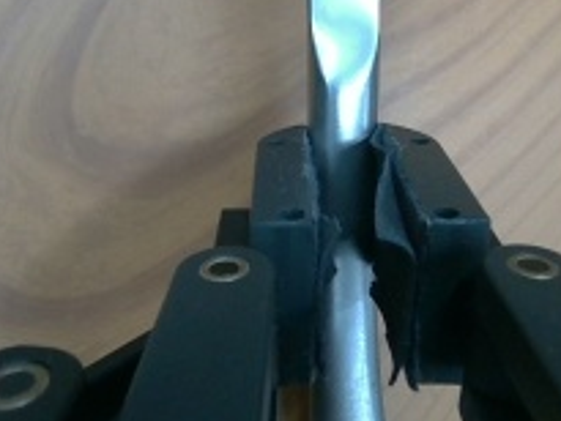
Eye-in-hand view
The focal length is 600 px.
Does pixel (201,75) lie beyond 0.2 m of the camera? No.
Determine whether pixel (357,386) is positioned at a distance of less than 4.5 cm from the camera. No.
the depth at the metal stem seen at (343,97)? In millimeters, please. Roughly 99 mm.
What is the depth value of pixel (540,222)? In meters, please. 0.138 m from the camera.
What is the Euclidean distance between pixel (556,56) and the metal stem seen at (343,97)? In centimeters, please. Looks like 7.0 cm.
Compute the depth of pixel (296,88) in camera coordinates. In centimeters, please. About 12.2 cm.
